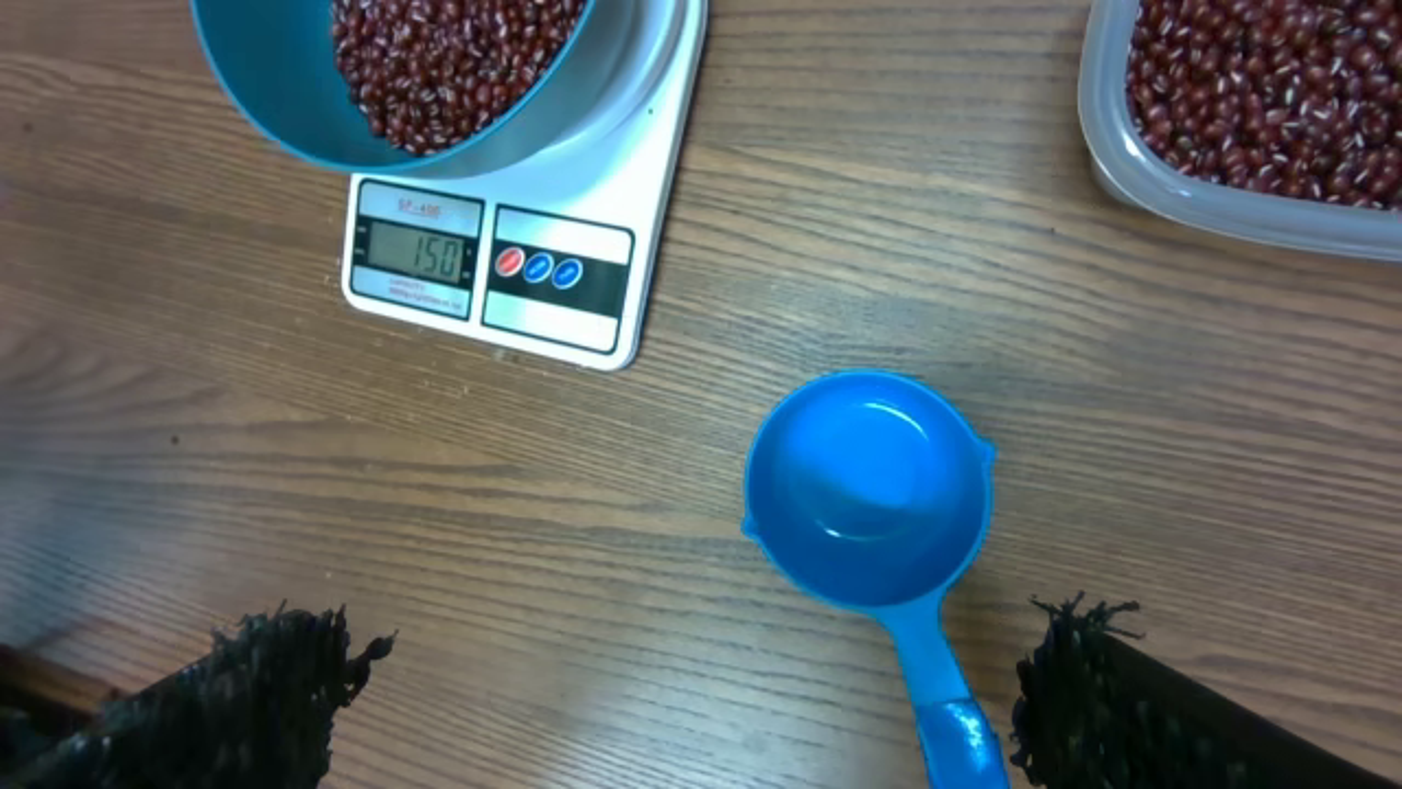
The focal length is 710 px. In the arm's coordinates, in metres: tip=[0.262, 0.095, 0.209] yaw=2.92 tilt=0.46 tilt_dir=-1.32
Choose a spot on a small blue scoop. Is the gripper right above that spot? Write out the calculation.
Small blue scoop: pixel (868, 474)
Going straight down, the gripper lands at: (800, 469)
Error right in the image: about 0.027 m
Error up in the image: about -0.002 m
Image right, in the arm's axes = (cos(yaw), sin(yaw)) = (cos(2.92), sin(2.92)) = (-0.976, 0.220)
Image up, in the arm's axes = (-sin(yaw), cos(yaw)) = (-0.220, -0.976)
Move = error right * image right + error up * image up = 0.027 * (-0.976, 0.220) + (-0.002) * (-0.220, -0.976) = (-0.026, 0.008) m
Target = tip + move = (0.262, 0.095) + (-0.026, 0.008) = (0.236, 0.103) m
Distance to move = sqrt((-0.026)^2 + 0.008^2) = 0.027 m
Lined up (within 0.02 m)? 0.027 >= 0.02, so no
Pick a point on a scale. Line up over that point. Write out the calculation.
Scale: pixel (504, 255)
Going straight down, the gripper lands at: (800, 469)
Error right in the image: about -0.135 m
Error up in the image: about 0.090 m
Image right, in the arm's axes = (cos(yaw), sin(yaw)) = (cos(2.92), sin(2.92)) = (-0.976, 0.220)
Image up, in the arm's axes = (-sin(yaw), cos(yaw)) = (-0.220, -0.976)
Move = error right * image right + error up * image up = -0.135 * (-0.976, 0.220) + 0.090 * (-0.220, -0.976) = (0.112, -0.118) m
Target = tip + move = (0.262, 0.095) + (0.112, -0.118) = (0.374, -0.023) m
Distance to move = sqrt(0.112^2 + (-0.118)^2) = 0.163 m
Lined up before the move (within 0.02 m)? 0.163 >= 0.02, so no
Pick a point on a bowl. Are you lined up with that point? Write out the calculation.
Bowl: pixel (266, 36)
Going straight down, the gripper lands at: (800, 469)
Error right in the image: about -0.209 m
Error up in the image: about 0.170 m
Image right, in the arm's axes = (cos(yaw), sin(yaw)) = (cos(2.92), sin(2.92)) = (-0.976, 0.220)
Image up, in the arm's axes = (-sin(yaw), cos(yaw)) = (-0.220, -0.976)
Move = error right * image right + error up * image up = -0.209 * (-0.976, 0.220) + 0.170 * (-0.220, -0.976) = (0.167, -0.212) m
Target = tip + move = (0.262, 0.095) + (0.167, -0.212) = (0.429, -0.117) m
Distance to move = sqrt(0.167^2 + (-0.212)^2) = 0.270 m
Lined up (within 0.02 m)? 0.270 >= 0.02, so no
